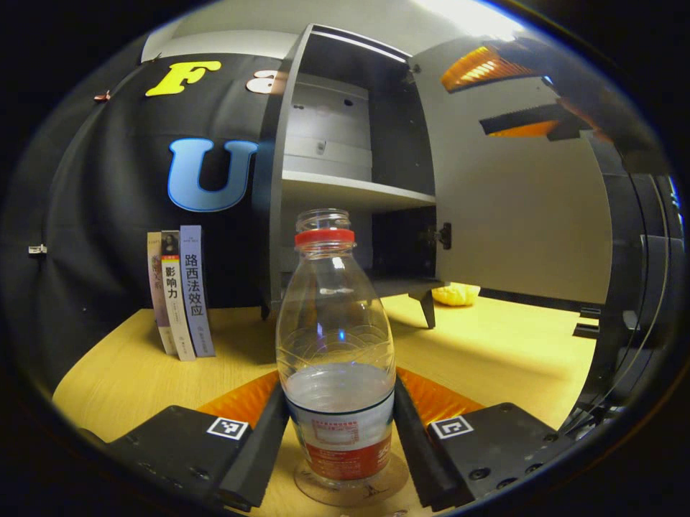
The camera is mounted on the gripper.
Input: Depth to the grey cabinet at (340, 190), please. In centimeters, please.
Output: Looks like 38.4 centimeters.
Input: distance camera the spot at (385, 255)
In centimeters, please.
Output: That's 65.9 centimeters.
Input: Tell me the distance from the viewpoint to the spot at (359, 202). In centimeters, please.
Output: Somewhere near 49.8 centimeters.
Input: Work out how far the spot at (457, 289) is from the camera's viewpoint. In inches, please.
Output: Maybe 25.1 inches.
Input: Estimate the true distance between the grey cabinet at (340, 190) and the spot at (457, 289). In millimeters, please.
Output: I'd say 495 millimeters.
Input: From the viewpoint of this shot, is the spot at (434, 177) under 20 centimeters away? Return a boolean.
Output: False
